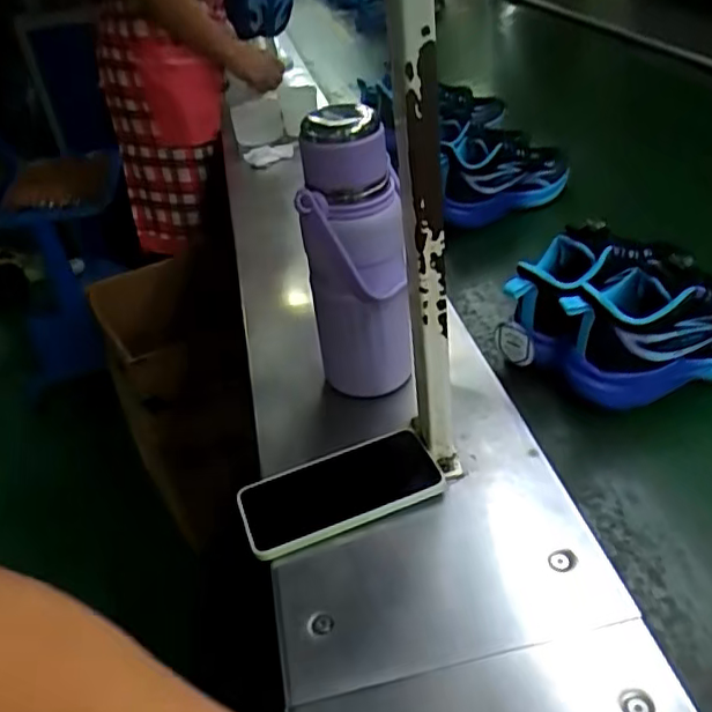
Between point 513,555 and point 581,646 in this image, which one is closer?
point 581,646

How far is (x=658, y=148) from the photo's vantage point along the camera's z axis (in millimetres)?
1076

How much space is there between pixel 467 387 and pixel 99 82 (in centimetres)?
83.8

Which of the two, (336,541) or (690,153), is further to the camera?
(690,153)

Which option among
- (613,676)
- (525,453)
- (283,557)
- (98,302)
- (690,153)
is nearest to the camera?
(613,676)

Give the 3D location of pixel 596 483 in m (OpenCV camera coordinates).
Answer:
(0.207, 0.110, 0.593)

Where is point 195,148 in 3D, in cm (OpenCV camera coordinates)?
(-30.5, -39.6, 131.5)

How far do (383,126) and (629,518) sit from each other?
1.222 ft

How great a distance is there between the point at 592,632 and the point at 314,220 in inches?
14.59

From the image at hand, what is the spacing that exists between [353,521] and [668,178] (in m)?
0.862

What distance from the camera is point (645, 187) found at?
3.599 feet

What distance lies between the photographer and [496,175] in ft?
3.265

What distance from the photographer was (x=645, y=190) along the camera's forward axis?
1101 millimetres

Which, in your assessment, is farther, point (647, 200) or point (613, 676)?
point (647, 200)

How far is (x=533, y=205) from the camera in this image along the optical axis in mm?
1024

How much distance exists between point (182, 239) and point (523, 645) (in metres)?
1.180

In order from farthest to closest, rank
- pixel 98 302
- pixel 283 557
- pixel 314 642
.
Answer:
pixel 98 302 > pixel 283 557 > pixel 314 642

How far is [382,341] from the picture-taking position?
62.7 cm

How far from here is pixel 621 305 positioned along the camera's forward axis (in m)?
0.682

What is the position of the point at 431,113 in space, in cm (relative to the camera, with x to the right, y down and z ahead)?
(4.6, -14.8, 42.3)

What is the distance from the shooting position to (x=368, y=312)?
0.596 meters

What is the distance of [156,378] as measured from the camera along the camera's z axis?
1158mm

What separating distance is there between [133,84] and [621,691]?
1.081m
